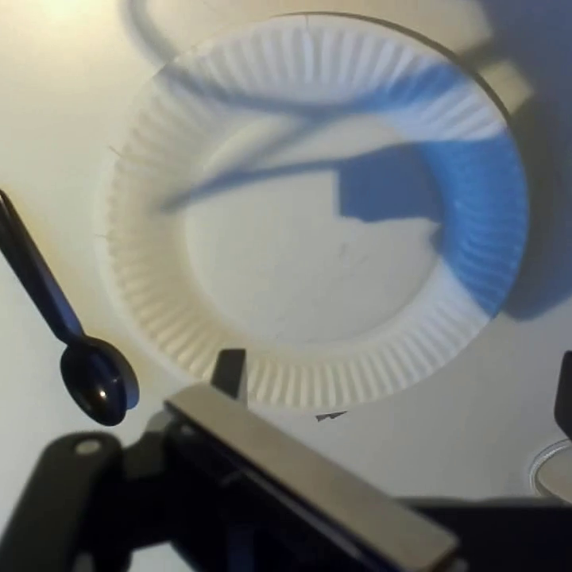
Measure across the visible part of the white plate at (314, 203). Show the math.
Physical size ≈ 21.7 cm
Opposite edges: (123, 144), (512, 284)
Size in the image = sqrt((512 - 123)^2 + (284 - 144)^2) = 413 px
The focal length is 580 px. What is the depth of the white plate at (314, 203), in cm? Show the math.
Distance = focal length * physical size / size in the image = 580 * 21.7 / 413 = 30.5 cm
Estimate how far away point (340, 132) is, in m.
0.287
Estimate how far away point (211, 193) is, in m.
0.303
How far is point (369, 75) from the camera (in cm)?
27.6
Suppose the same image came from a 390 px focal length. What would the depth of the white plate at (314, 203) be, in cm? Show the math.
Distance = focal length * physical size / size in the image = 390 * 21.7 / 413 = 20.5 cm
